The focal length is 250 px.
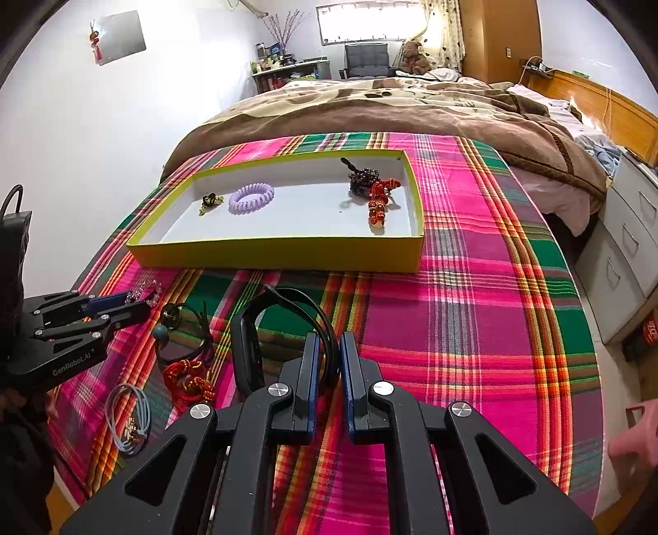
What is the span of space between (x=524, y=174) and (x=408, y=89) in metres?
0.653

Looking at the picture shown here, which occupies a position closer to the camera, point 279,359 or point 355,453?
point 355,453

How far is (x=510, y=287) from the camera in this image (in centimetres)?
14.8

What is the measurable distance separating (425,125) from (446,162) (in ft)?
1.463

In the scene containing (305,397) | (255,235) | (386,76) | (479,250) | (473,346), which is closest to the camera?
(305,397)

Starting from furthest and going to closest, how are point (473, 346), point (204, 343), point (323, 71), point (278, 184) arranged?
point (323, 71)
point (278, 184)
point (204, 343)
point (473, 346)

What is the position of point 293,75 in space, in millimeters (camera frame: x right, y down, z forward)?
(-348, -2073, 1989)

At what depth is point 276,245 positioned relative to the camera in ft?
0.548

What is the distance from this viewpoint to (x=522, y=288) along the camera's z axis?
0.144 m

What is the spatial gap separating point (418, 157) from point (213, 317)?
0.997 ft

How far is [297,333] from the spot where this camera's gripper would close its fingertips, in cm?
3.0

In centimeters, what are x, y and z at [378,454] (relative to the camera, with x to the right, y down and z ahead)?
(2.5, 8.7, 9.9)

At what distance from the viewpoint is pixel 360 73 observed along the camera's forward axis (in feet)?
6.304

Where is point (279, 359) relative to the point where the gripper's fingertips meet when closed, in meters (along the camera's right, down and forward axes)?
(-0.029, 0.012, 0.014)

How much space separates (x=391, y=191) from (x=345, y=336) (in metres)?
0.178

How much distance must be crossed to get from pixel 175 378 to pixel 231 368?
0.123 ft

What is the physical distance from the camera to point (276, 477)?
9.6 cm

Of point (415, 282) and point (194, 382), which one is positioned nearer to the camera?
point (194, 382)

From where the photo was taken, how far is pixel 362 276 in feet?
0.574

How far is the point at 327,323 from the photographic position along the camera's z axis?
12.9 centimetres

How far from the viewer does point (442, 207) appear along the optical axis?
0.708 ft

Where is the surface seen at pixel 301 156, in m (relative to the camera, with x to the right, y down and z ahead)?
(-0.029, -0.137, 0.266)

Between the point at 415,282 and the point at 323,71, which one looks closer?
the point at 415,282

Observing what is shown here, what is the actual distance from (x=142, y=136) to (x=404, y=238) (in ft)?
5.802

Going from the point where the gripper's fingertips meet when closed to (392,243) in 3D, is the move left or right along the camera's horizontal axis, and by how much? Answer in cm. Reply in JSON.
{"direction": "right", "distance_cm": 3.9}

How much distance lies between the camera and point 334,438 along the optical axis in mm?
108

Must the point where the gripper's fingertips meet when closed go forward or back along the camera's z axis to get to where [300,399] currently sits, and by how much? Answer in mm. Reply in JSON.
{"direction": "back", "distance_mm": 53}
